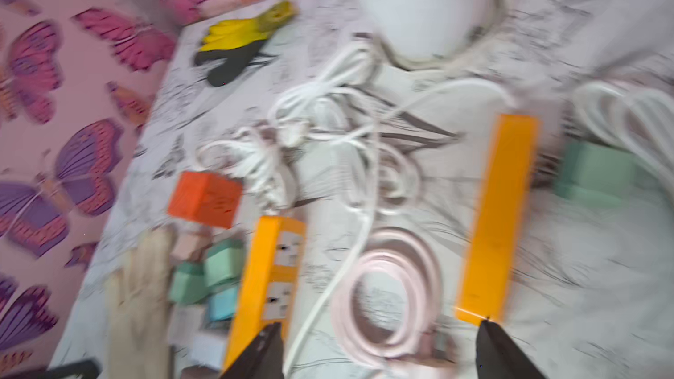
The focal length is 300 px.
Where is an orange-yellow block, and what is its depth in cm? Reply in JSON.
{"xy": [498, 210], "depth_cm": 22.9}
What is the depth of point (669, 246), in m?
0.219
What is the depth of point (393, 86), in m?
0.377
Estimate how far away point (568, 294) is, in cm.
23.4
